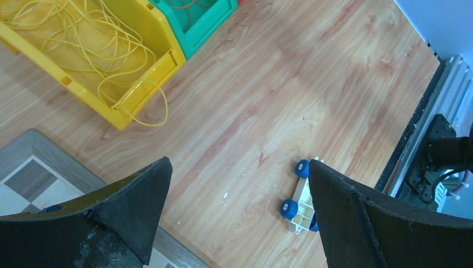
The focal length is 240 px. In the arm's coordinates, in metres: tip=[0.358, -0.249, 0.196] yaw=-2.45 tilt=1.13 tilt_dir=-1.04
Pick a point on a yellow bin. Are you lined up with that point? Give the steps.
Yellow bin: at (140, 16)
Spot straight below the gripper: (192, 176)
Error right in the picture ≈ -0.077 m
Error up in the picture ≈ 0.170 m
Picture right, in the arm's axes = (cos(yaw), sin(yaw)) = (cos(-2.45), sin(-2.45)) = (-0.770, -0.638)
Picture up, in the arm's axes = (-sin(yaw), cos(yaw)) = (0.638, -0.770)
Move = error right · picture right + error up · picture up = -0.077 · (-0.770, -0.638) + 0.170 · (0.638, -0.770) = (0.168, -0.082) m
Target = tip + move = (0.358, -0.249) + (0.168, -0.082) = (0.526, -0.331) m
Length of the move = √(0.168² + (-0.082)²) = 0.187 m
Lined up (within 0.02 m)? 0.187 ≥ 0.02, so no
